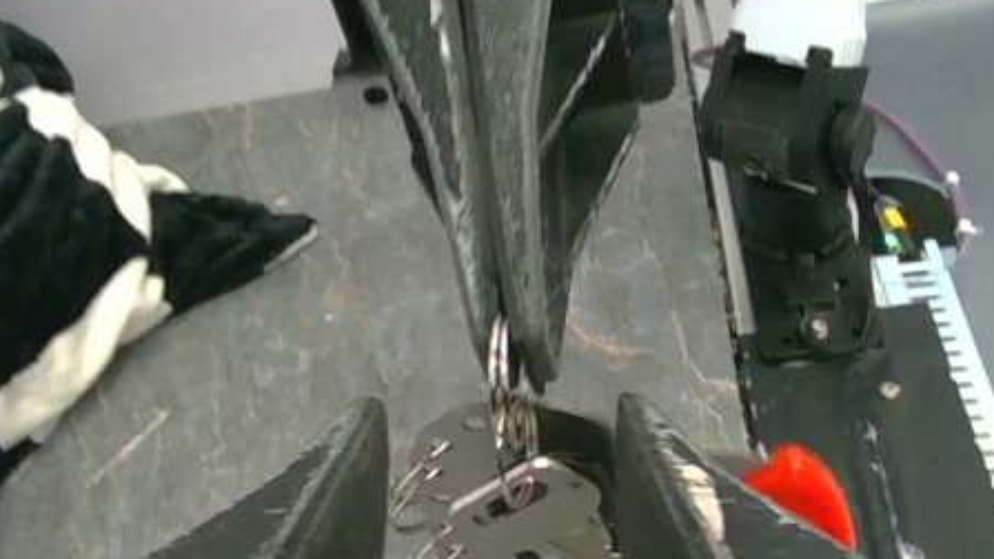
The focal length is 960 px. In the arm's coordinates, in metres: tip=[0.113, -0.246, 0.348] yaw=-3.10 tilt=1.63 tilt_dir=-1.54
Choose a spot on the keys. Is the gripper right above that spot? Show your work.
Keys: at (555, 509)
Spot straight below the gripper: (502, 428)
Error right in the picture ≈ 0.006 m
Error up in the picture ≈ -0.007 m
Picture right, in the arm's axes = (cos(yaw), sin(yaw)) = (cos(-3.10), sin(-3.10)) = (-0.999, -0.042)
Picture up, in the arm's axes = (-sin(yaw), cos(yaw)) = (0.042, -0.999)
Move = error right × picture right + error up × picture up = 0.006 × (-0.999, -0.042) + (-0.007) × (0.042, -0.999) = (-0.006, 0.007) m
Target = tip + move = (0.113, -0.246) + (-0.006, 0.007) = (0.107, -0.239) m
Distance to move = √((-0.006)² + 0.007²) = 0.009 m
Lined up (within 0.02 m)? 0.009 < 0.02, so yes
